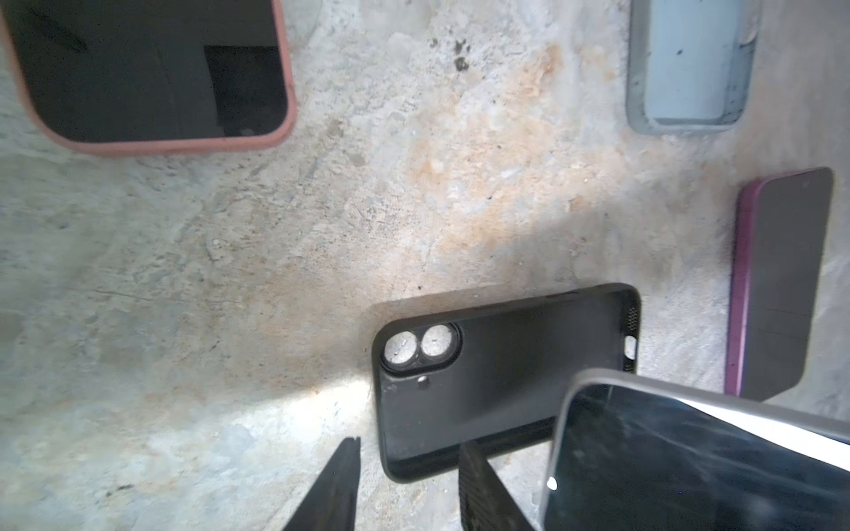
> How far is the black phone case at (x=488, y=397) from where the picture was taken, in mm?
153mm
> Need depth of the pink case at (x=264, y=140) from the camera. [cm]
10.2cm
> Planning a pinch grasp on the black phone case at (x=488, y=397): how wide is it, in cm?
7.7cm
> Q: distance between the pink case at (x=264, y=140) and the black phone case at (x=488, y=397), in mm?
145mm
